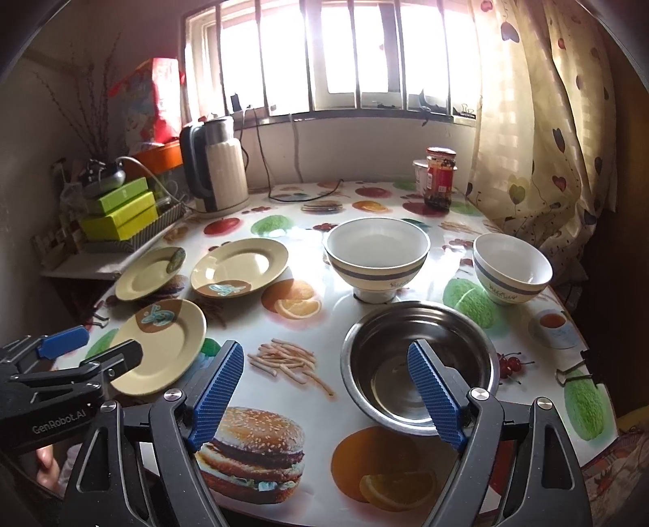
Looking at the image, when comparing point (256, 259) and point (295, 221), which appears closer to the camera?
point (256, 259)

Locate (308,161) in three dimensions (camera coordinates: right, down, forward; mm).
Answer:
(-50, -350, 713)

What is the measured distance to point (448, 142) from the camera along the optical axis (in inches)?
24.05

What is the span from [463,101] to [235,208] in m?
0.772

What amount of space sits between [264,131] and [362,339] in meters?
0.719

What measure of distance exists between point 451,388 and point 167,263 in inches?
17.45

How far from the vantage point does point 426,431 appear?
122 mm

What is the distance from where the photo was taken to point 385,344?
0.704 feet

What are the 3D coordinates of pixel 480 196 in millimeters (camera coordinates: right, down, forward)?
(432, -220, 567)

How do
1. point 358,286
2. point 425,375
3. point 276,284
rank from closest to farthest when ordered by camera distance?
point 425,375 → point 358,286 → point 276,284

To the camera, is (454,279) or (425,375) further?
(454,279)

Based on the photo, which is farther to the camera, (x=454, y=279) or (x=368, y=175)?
(x=368, y=175)

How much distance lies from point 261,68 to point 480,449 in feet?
2.901

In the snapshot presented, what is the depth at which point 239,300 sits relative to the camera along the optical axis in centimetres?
30.2

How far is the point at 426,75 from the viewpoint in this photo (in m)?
0.549

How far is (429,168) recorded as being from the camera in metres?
0.467

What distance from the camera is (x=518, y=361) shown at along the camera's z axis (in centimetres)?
18.7

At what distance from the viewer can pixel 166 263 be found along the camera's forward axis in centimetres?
37.8

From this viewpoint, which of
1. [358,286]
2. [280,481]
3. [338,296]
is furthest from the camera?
[338,296]

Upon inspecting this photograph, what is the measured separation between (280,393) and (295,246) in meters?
0.252

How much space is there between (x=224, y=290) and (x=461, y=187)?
2.446 ft

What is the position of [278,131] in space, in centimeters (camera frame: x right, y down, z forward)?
(-14.2, -44.3, 66.7)

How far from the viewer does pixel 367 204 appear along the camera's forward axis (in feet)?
1.776
